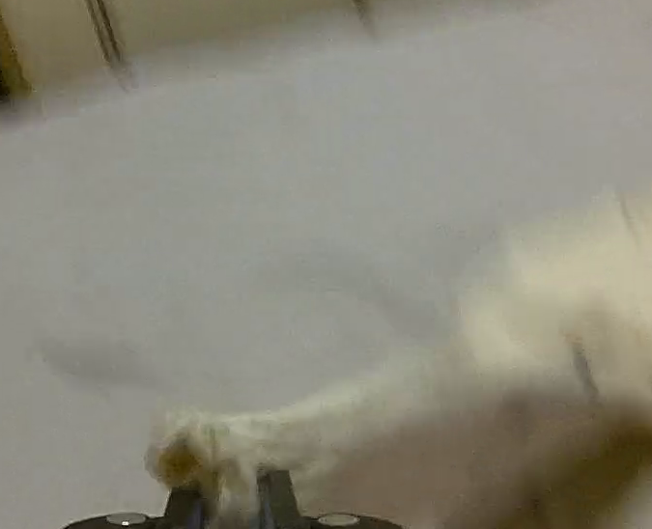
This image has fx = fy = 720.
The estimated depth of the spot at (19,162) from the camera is 0.894 m.
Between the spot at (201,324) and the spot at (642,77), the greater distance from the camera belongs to the spot at (642,77).
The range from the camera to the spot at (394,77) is 0.946 m.
